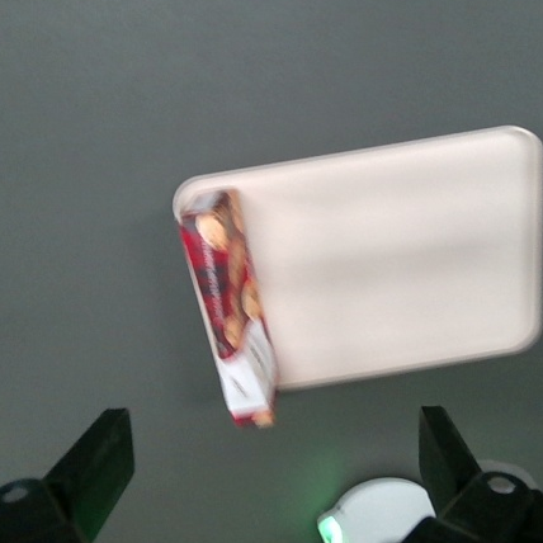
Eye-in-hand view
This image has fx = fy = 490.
### Give the pixel coordinates of any box.
(x=231, y=306)

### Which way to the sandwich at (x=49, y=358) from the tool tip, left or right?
no sandwich in view

